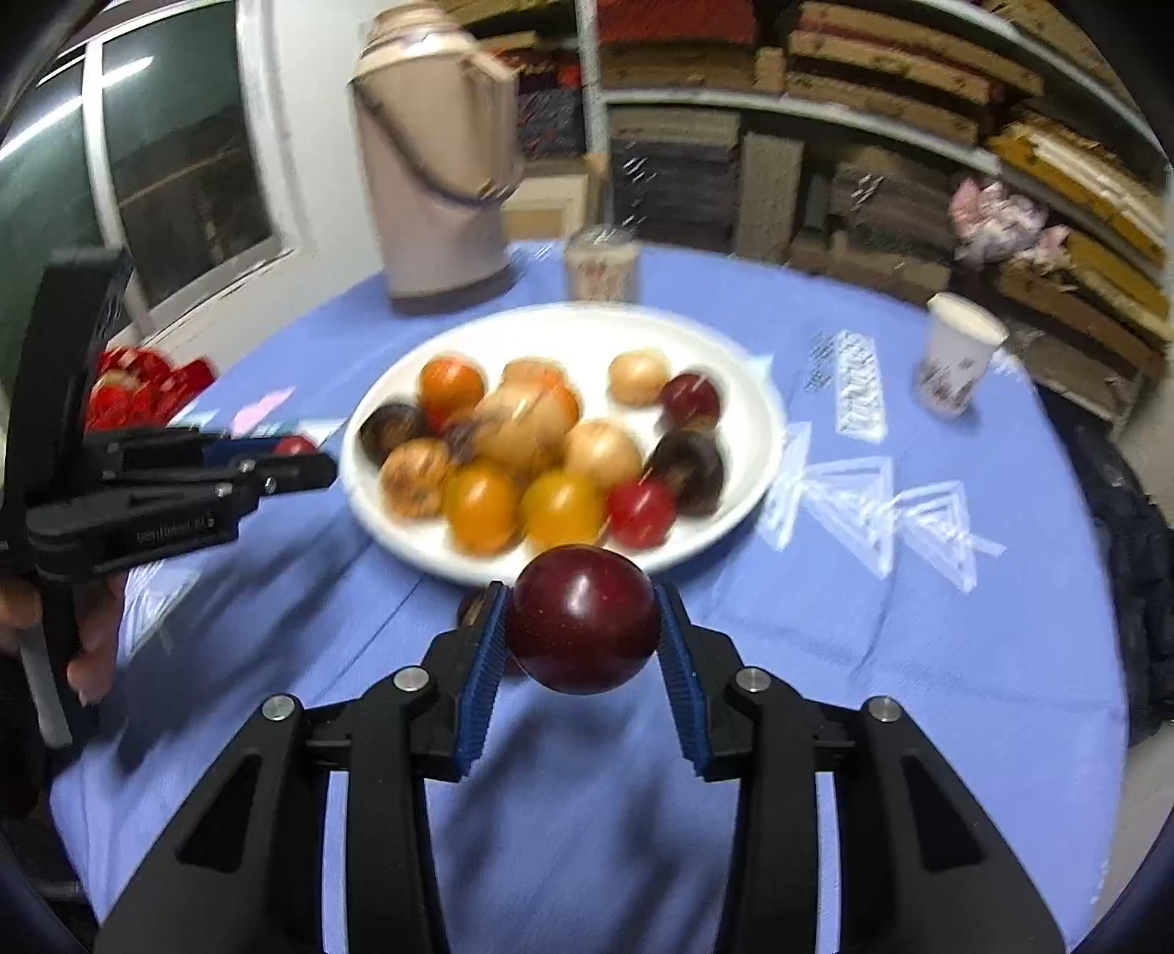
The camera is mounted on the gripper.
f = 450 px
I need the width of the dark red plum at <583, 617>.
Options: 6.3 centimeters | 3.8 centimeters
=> 3.8 centimeters
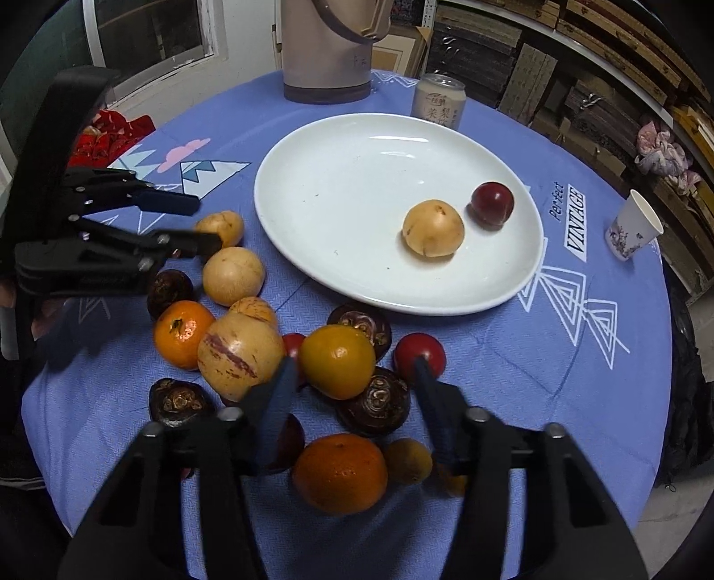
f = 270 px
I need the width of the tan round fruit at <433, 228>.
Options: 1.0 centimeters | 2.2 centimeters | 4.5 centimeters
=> 4.5 centimeters
